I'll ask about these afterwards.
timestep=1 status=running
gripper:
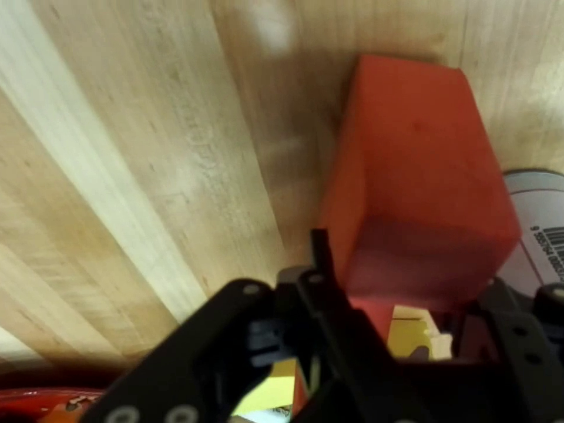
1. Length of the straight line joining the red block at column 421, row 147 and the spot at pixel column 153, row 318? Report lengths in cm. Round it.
21 centimeters
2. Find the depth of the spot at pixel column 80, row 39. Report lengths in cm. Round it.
14 centimeters
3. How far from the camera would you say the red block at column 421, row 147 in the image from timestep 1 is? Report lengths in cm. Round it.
11 centimeters
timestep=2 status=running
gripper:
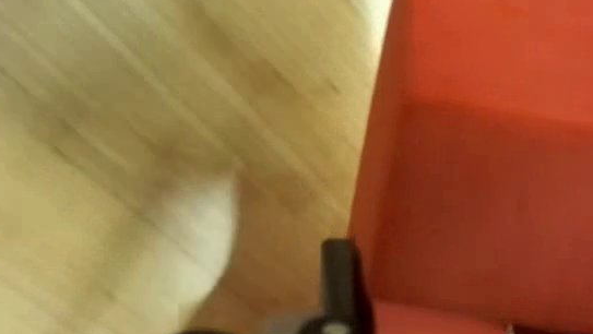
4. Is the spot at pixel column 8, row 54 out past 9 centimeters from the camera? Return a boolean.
True
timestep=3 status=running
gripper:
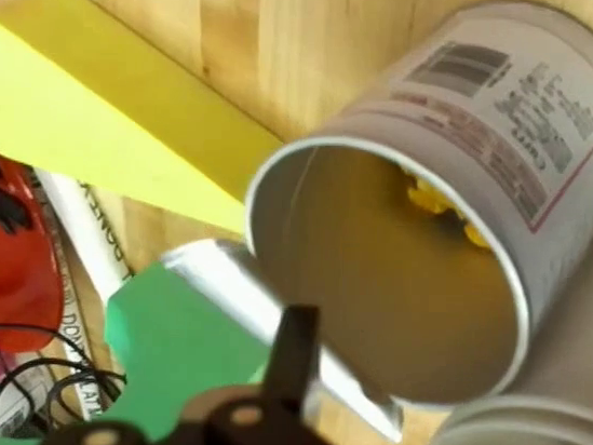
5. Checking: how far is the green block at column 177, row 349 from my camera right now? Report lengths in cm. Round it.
36 centimeters
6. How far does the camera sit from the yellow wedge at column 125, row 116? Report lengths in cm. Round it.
29 centimeters
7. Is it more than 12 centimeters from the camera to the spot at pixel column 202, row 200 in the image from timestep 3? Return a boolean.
True
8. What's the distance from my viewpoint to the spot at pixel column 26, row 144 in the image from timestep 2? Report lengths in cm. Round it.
19 centimeters
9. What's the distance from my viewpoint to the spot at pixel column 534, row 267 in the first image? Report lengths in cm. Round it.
15 centimeters
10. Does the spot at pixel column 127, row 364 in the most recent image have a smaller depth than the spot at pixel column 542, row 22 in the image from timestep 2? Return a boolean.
False
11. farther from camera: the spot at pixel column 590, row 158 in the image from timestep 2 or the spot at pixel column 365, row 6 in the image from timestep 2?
The spot at pixel column 365, row 6 in the image from timestep 2
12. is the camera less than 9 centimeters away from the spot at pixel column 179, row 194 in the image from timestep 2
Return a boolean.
False
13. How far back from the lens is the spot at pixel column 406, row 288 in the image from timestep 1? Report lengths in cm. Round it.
11 centimeters
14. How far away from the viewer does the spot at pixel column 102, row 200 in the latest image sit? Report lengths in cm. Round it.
40 centimeters
